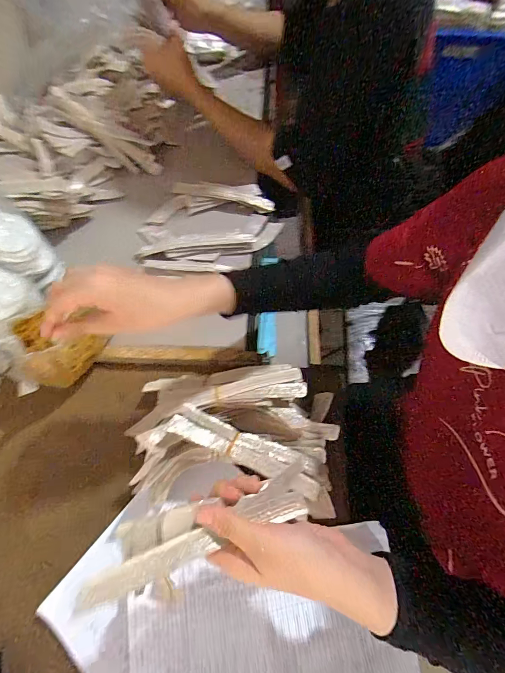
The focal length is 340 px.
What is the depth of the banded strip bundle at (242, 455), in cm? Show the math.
Endpoints: (170, 417), (320, 487)
True size ≈ 19.0 cm
Apparent size = √((320 − 170)² + (487 − 417)²) = 166 px
Distance = focal length × true size ÷ apparent size = 340 × 19.0 ÷ 166 = 38.9 cm
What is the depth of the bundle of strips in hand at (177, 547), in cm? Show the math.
Endpoints: (78, 594), (305, 498)
True size ≈ 19.7 cm
Apparent size = √((305 − 78)² + (594 − 498)²) = 246 px
Distance = focal length × true size ÷ apparent size = 340 × 19.7 ÷ 246 = 27.2 cm
